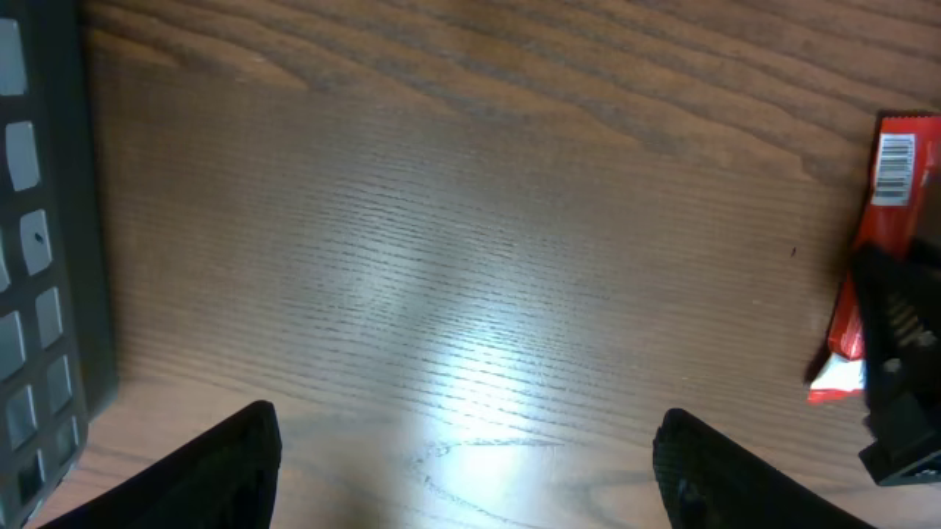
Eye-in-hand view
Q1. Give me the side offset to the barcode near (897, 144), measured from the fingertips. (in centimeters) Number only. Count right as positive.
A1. +20

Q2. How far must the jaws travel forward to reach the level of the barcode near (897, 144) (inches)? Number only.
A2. 6

